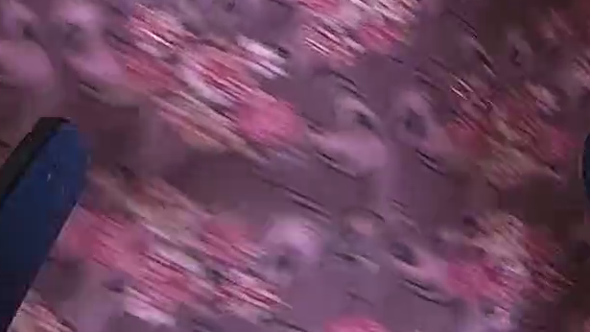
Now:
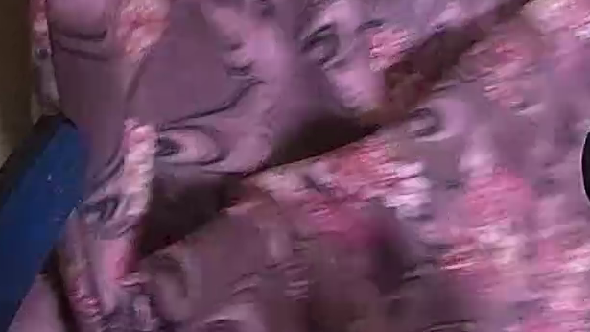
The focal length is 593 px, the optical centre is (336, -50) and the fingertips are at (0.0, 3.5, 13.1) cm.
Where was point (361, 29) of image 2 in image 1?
[104, 19]
